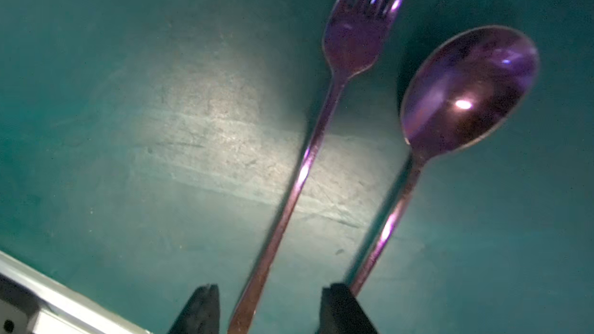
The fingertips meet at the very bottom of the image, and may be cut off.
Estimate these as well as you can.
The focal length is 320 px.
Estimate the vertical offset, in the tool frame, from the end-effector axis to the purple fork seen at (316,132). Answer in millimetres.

24 up

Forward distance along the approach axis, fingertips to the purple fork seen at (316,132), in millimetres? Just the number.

68

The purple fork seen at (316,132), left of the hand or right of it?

right

